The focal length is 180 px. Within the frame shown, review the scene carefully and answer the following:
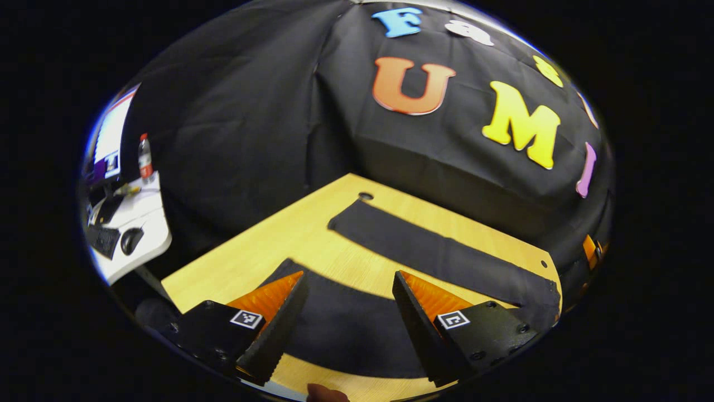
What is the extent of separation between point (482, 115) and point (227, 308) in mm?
782

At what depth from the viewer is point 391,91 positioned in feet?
1.809

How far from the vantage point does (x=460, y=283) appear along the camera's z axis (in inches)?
11.26

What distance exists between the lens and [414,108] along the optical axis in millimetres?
547

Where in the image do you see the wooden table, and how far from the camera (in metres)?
[268, 245], 0.307 metres

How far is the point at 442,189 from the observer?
0.622m

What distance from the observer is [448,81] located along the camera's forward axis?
444 millimetres

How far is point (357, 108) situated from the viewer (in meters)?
0.632

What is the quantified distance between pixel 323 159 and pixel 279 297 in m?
0.804

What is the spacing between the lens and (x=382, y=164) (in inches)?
26.81

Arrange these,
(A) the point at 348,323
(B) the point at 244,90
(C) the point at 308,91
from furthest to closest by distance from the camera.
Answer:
(C) the point at 308,91, (B) the point at 244,90, (A) the point at 348,323

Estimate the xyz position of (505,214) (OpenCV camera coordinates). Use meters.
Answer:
(0.622, 0.042, 0.551)

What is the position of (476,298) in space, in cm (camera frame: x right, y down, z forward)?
(24.1, 21.2, 25.2)

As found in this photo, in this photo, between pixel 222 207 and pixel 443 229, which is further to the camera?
pixel 222 207

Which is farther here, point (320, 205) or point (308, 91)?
point (308, 91)

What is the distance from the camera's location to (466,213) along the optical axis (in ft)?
2.029

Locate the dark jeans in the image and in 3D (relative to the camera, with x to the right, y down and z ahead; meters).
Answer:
[435,257], at (0.174, 0.129, 0.351)

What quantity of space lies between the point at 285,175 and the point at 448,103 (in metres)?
0.798

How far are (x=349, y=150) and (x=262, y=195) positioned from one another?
0.487 m
